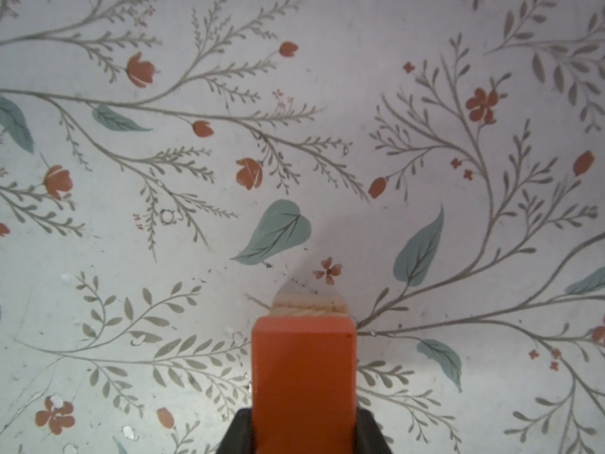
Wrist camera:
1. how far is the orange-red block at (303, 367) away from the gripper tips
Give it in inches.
1.0 inches
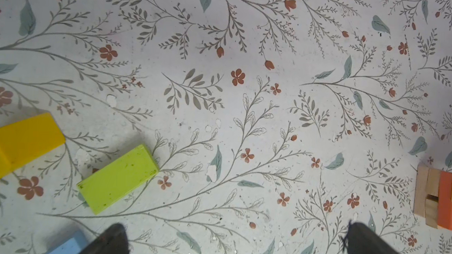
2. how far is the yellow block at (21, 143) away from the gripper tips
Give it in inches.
7.6 inches
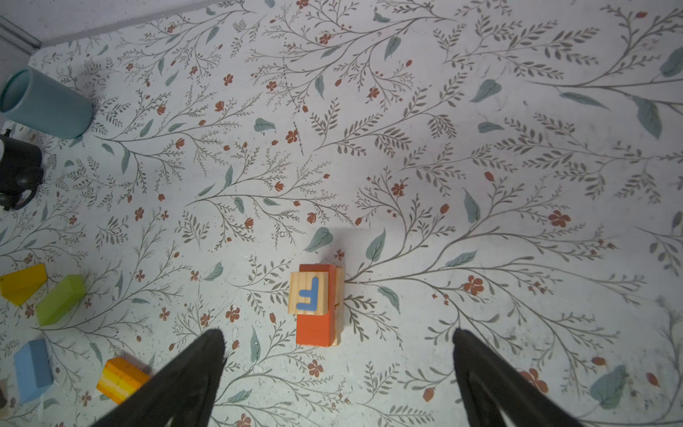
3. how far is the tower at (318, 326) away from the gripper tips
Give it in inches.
4.2 inches
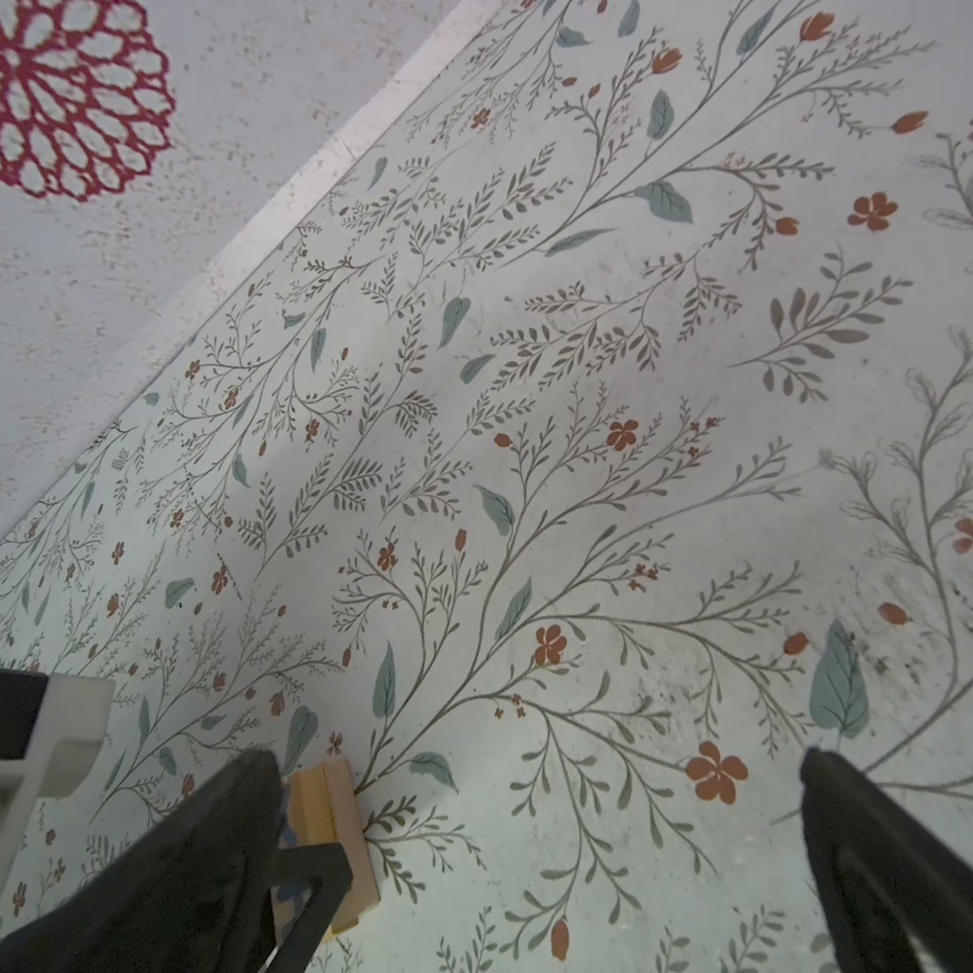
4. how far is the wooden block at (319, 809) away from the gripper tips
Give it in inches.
7.4 inches
